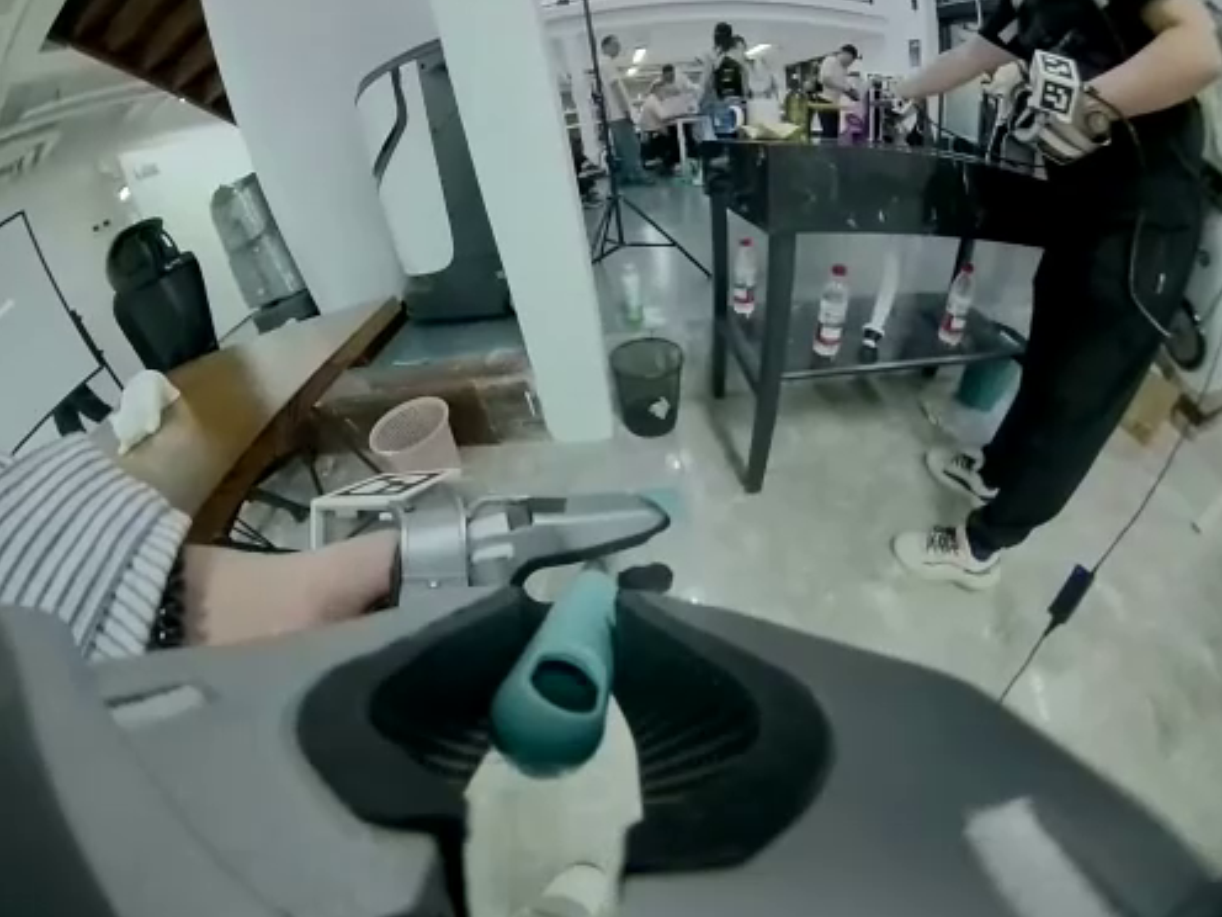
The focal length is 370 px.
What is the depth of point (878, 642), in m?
0.60
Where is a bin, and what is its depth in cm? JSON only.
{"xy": [641, 380], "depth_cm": 112.7}
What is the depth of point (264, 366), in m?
0.47
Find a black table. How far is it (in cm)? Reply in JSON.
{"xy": [863, 186], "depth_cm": 47.2}
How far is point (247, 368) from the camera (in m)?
0.49
